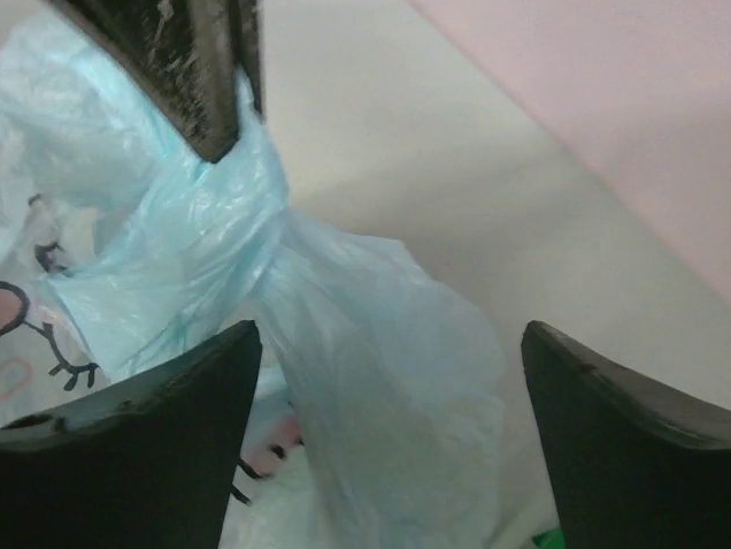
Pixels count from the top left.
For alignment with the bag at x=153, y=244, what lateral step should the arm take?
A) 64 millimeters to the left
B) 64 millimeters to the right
A
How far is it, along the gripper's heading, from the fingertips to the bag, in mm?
9 millimeters
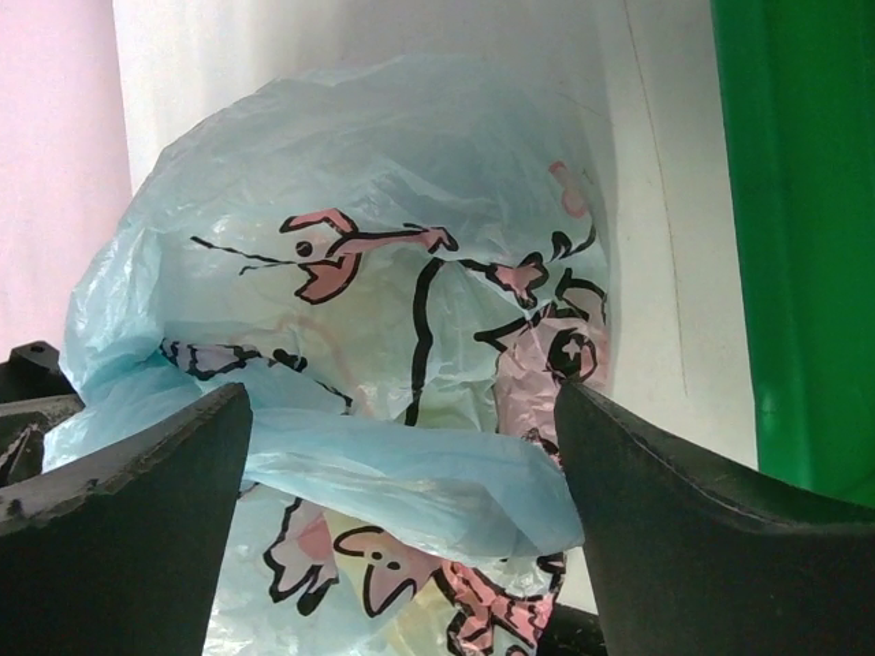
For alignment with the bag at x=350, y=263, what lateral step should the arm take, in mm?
18 millimeters to the left
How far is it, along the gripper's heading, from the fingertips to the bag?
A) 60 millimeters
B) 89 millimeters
A
